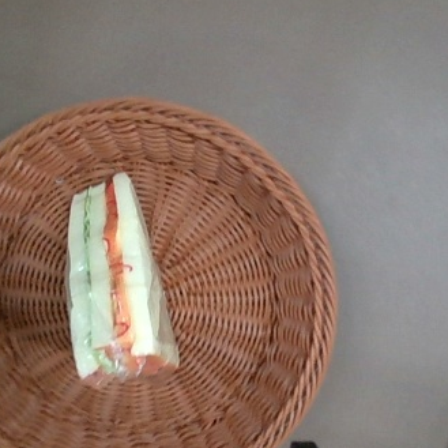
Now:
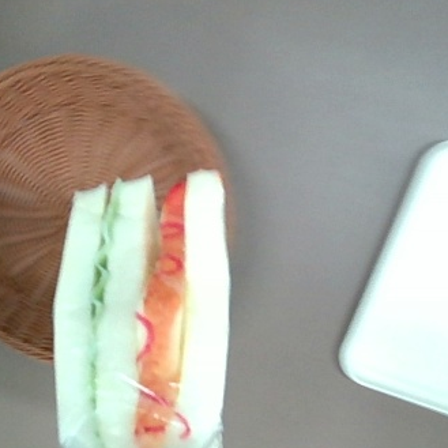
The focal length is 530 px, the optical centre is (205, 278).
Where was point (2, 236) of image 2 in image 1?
[24, 325]
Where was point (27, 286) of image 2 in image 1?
[53, 391]
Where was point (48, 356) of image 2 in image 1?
out of view
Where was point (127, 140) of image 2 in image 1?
[196, 206]
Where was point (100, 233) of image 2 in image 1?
moved
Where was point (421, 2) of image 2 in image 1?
out of view
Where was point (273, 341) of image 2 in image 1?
out of view
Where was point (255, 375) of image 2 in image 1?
out of view
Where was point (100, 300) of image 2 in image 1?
moved
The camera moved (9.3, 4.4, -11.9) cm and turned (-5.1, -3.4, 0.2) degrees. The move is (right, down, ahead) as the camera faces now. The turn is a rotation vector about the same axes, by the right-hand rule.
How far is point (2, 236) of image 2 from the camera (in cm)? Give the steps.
Same point in image 1: (24, 325)
Lens distortion: small
With the camera's turn undone = (24, 325) rotated by (5.1, 3.4, -0.2) degrees = (59, 278)
Disparity in x = 59 - 2 = 57 px
Pixels from centre = 59 - 205 = -146 px
Depth = (focal length * move right - pixels from centre * move ahead) / disparity = (530 * 9.3 - (-146) * (-11.9)) / 57 = (4929 - 1737.4) / 57 = 3191.6 / 57 = 56.0 cm
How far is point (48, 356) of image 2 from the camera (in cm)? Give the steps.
Same point in image 1: out of view, so can't triangulate
Depth ~ 53.4 cm
